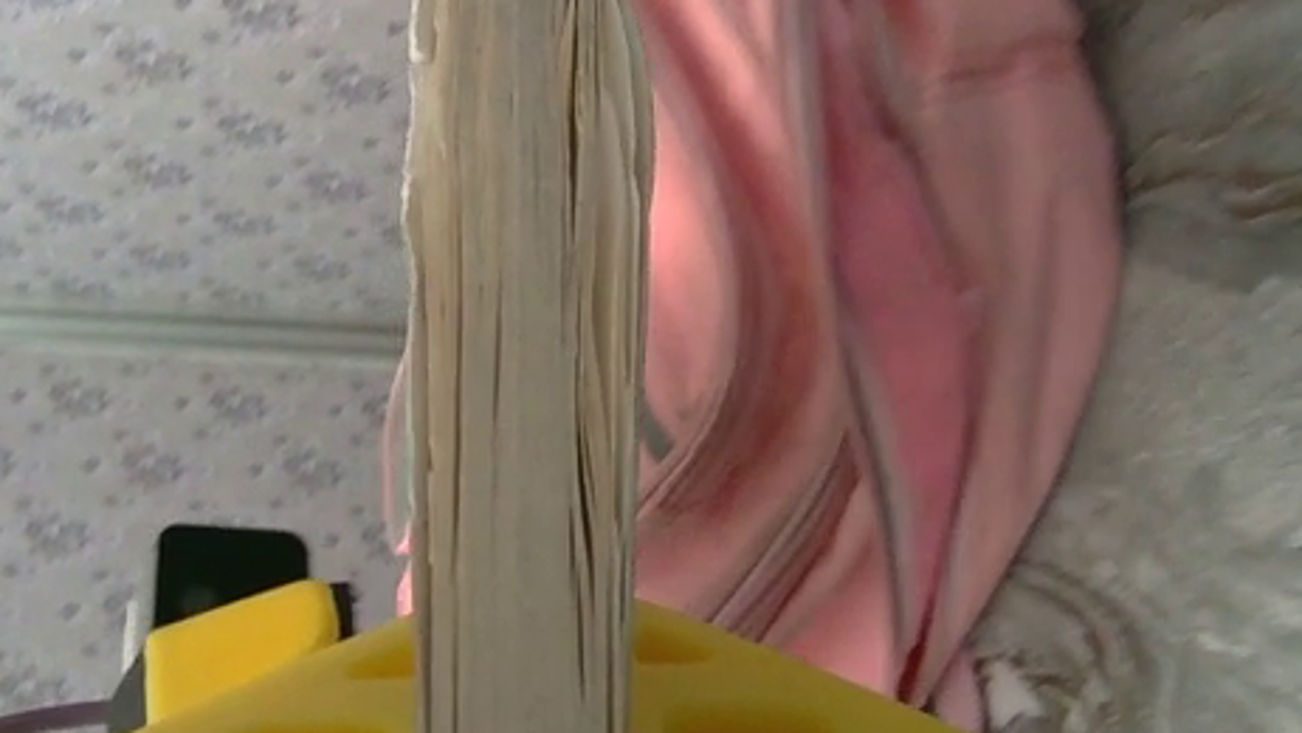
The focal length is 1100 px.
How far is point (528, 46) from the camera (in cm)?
6.2
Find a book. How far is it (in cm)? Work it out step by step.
Pixel: (531, 111)
Endpoints: (411, 303), (642, 312)
Span in the image = √((642 − 411)² + (312 − 303)²) = 231 px
True span ≈ 1.3 cm
Depth = focal length × true span ÷ span in the image = 1100 × 1.3 ÷ 231 = 6.2 cm
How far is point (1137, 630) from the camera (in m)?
0.278
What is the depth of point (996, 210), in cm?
28.7
